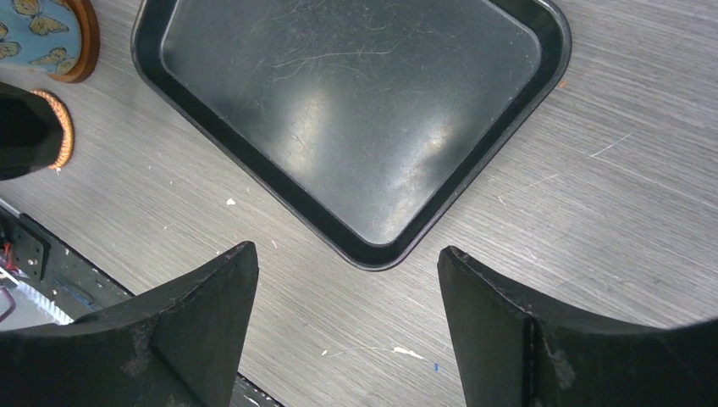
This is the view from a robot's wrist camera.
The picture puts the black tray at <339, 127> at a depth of 12.8 inches.
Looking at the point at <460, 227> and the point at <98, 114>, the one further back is the point at <98, 114>.
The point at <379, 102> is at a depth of 12.1 inches.
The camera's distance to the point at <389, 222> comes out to 12.8 inches.
